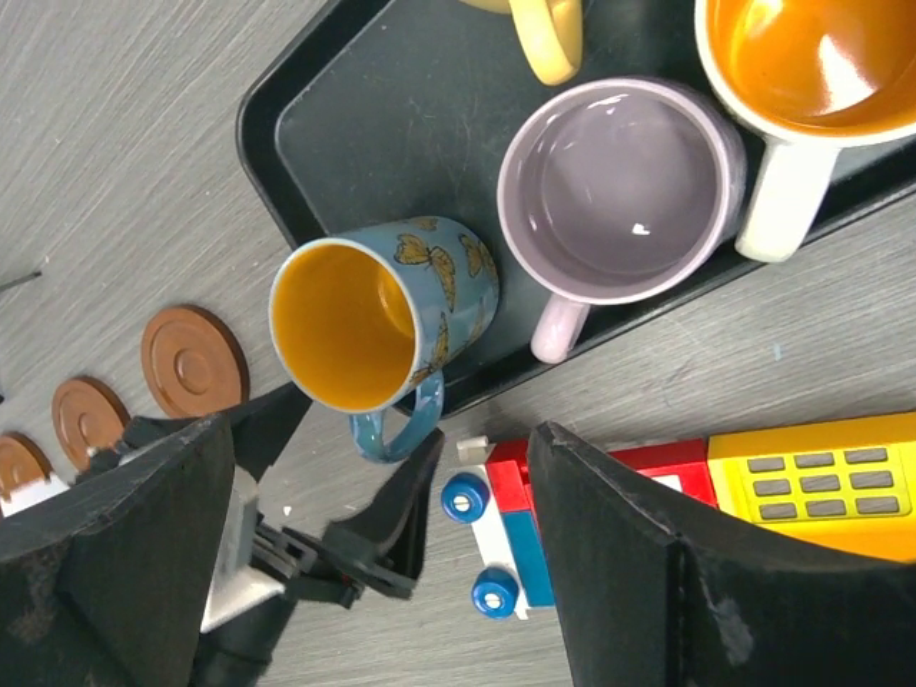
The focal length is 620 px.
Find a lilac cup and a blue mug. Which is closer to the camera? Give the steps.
Lilac cup: pixel (620, 185), depth ≈ 32.3 cm
Blue mug: pixel (384, 296), depth ≈ 37.3 cm
Comparison: 32.3 < 37.3
Closer: lilac cup
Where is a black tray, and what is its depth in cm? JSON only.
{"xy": [384, 110], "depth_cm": 37.4}
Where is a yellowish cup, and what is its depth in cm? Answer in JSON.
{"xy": [557, 53], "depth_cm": 23.6}
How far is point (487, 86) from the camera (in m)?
0.341
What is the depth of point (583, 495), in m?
0.107
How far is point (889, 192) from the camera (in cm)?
25.6
